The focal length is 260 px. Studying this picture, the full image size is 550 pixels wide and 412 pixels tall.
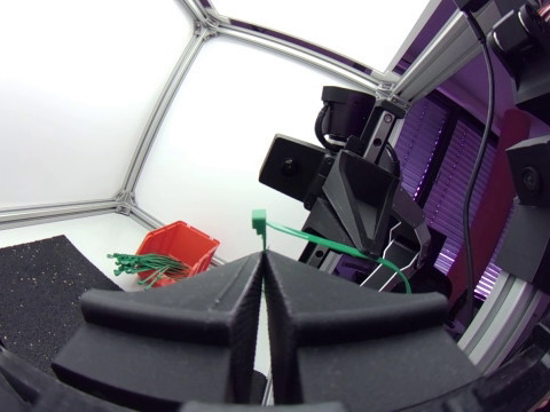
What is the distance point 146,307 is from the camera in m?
0.039

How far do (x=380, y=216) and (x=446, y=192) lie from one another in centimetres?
274.1

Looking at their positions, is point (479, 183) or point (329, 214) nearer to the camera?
point (329, 214)

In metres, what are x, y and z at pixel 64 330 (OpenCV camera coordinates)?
(-0.340, 0.216, 0.286)

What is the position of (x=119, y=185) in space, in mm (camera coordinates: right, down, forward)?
(-570, -66, 832)

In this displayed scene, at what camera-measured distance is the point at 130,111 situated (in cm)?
70.5

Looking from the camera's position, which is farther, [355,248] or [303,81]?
[303,81]

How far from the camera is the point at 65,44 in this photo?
353 millimetres

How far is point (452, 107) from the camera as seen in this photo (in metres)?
2.104

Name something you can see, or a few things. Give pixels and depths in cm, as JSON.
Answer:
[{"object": "red box", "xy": [179, 246], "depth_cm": 73.1}]

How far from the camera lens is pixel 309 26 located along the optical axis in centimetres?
59.2

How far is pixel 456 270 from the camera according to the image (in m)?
1.882

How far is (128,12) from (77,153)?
0.424 metres

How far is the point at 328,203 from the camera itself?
0.177 m

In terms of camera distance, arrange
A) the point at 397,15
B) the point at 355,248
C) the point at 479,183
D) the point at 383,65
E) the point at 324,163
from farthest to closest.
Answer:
the point at 479,183 > the point at 383,65 > the point at 397,15 > the point at 324,163 > the point at 355,248

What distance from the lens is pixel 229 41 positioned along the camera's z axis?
77.5 cm

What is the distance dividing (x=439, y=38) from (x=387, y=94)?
353 mm

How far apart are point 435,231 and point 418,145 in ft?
3.540
